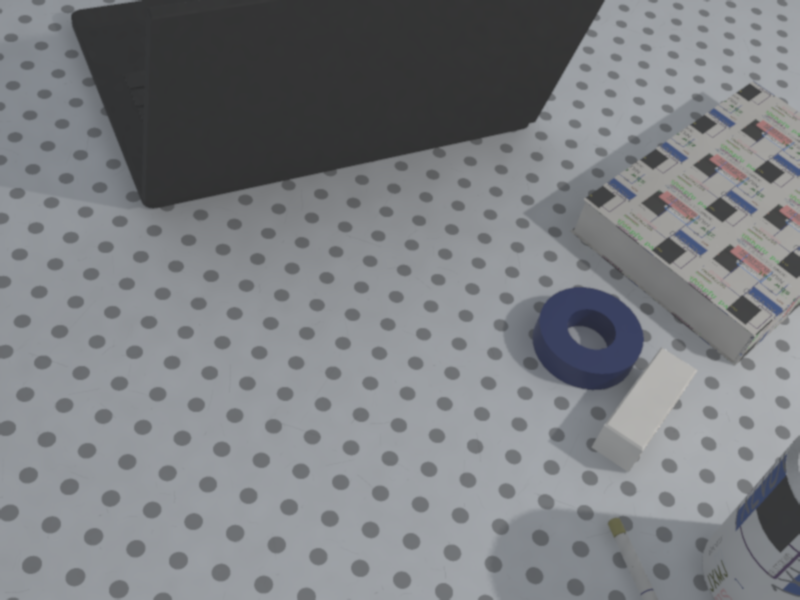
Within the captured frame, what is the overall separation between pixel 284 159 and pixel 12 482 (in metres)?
0.275

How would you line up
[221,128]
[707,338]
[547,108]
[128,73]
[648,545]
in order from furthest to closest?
[547,108] → [128,73] → [707,338] → [221,128] → [648,545]

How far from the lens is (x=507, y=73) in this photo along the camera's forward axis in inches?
28.94

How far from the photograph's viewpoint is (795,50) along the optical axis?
937mm

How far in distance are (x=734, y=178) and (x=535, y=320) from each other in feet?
0.634

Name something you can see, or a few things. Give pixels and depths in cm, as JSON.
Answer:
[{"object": "book", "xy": [711, 221], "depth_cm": 74.2}]

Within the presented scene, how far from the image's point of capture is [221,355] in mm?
657

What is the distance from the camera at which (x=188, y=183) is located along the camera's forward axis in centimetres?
70.5

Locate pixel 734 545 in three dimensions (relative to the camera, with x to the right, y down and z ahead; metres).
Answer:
(0.179, 0.132, 0.572)

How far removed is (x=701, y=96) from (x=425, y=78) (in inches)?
11.53

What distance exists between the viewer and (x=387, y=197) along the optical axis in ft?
2.487

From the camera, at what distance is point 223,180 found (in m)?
0.719

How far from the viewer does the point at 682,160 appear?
30.55 inches

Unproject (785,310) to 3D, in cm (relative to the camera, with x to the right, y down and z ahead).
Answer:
(25.6, 0.7, 70.9)

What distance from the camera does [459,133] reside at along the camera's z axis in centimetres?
78.7

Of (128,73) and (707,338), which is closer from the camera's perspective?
(707,338)

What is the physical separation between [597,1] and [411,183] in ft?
0.588

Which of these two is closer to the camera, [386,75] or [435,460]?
[435,460]
